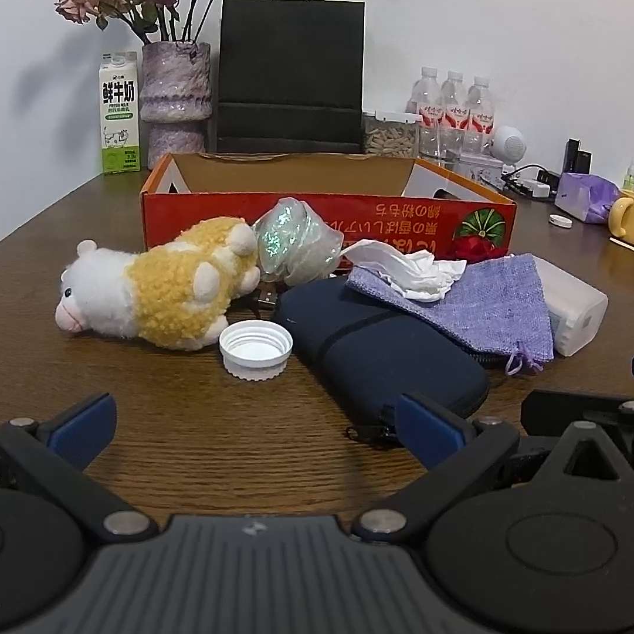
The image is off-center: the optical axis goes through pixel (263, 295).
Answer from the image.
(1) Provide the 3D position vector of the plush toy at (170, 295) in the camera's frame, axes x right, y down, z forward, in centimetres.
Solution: (-4.6, 0.4, 23.3)
